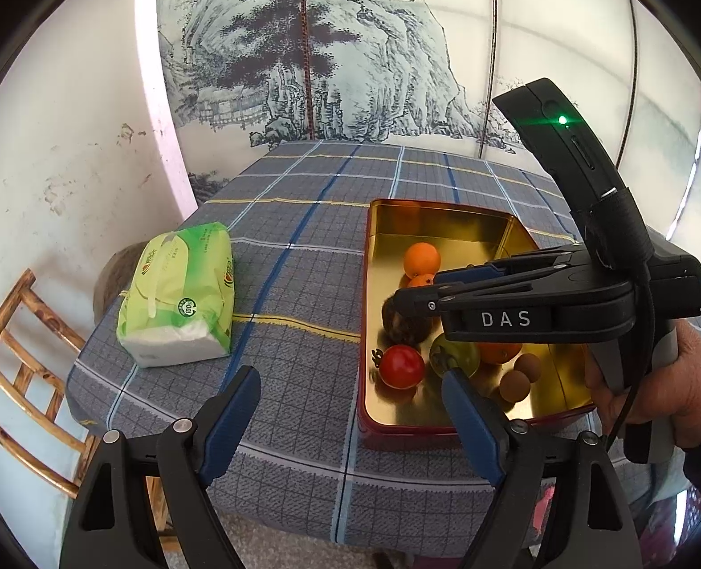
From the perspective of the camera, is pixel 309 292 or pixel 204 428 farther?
pixel 309 292

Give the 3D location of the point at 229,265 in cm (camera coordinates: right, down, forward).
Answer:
(-11.3, -1.9, 24.0)

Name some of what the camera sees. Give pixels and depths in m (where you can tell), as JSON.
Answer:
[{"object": "checked tablecloth", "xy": [305, 243], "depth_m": 0.316}, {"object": "wooden chair", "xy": [22, 354]}]

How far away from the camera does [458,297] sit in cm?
10.9

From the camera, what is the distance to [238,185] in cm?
45.5

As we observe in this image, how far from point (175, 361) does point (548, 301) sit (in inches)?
9.89

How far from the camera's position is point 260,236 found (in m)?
0.328

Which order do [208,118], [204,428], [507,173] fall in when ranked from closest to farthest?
[204,428]
[507,173]
[208,118]

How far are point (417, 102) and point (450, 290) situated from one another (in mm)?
699

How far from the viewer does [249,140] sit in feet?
2.393

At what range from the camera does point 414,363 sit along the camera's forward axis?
0.174 metres

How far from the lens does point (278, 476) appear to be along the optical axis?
138 millimetres

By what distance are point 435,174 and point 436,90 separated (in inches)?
13.08

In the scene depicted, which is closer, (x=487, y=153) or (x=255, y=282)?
(x=255, y=282)

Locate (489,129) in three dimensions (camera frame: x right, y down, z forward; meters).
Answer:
(0.394, -0.444, 0.617)

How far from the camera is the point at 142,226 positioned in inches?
29.23

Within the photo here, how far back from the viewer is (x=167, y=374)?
190 mm

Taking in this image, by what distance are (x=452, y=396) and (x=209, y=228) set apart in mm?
260
